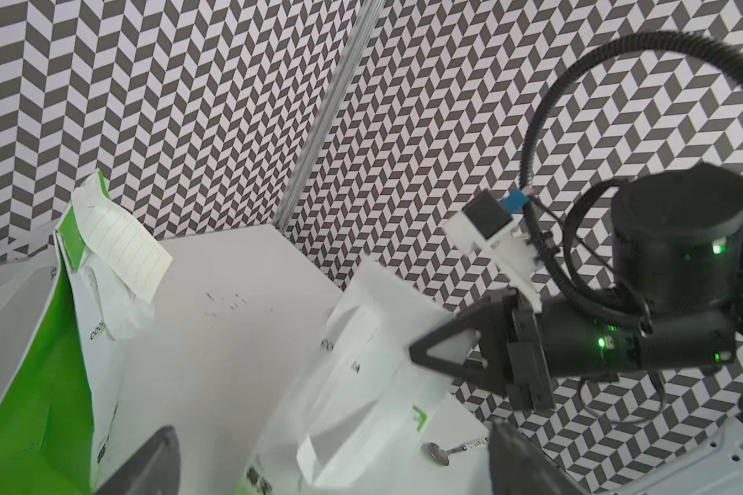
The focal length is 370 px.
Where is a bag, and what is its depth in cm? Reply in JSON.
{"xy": [338, 441], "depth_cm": 31.0}
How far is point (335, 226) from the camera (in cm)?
92.9
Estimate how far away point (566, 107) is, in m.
0.633
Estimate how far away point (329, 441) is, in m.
0.313
